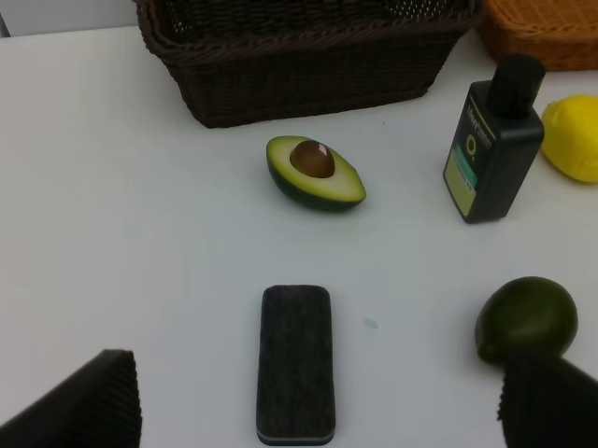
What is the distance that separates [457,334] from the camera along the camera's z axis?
0.420m

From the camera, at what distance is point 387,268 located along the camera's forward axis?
0.452 metres

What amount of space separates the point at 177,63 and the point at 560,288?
0.324 metres

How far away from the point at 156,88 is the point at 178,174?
4.56 inches

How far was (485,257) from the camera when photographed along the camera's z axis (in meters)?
0.463

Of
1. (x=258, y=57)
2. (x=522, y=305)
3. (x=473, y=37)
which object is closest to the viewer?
(x=522, y=305)

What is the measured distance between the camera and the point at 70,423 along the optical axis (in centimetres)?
8.9

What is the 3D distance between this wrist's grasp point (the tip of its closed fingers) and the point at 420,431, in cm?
28.3

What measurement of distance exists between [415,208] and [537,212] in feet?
0.349

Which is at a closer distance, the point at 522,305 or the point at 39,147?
the point at 522,305

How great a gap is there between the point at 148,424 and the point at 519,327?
0.811 feet

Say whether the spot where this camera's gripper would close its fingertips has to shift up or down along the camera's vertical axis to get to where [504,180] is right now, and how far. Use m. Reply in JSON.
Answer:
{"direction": "up", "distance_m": 0.066}

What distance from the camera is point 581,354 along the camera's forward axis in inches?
16.32

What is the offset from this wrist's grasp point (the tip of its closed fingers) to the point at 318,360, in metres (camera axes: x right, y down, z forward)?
(0.006, 0.059, 0.258)

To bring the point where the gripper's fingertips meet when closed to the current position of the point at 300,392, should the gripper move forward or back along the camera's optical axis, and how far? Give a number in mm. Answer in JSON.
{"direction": "forward", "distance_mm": 244}

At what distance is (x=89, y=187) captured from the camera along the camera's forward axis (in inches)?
19.03

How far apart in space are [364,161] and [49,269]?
279 millimetres

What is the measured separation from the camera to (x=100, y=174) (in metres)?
0.492

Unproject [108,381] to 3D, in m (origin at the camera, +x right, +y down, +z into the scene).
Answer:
(-0.035, 0.028, 0.104)

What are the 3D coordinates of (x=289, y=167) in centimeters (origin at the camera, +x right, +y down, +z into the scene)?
(-1.2, -4.9, 45.7)

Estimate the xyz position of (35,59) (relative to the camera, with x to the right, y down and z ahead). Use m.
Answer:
(-0.269, -0.170, 0.575)

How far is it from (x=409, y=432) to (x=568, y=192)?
27.1 cm

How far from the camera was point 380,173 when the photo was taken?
0.513 meters

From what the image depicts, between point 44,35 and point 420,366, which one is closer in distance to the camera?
point 420,366

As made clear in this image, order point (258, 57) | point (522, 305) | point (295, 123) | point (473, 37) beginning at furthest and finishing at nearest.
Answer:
point (473, 37) → point (295, 123) → point (258, 57) → point (522, 305)

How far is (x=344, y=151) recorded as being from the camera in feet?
1.726
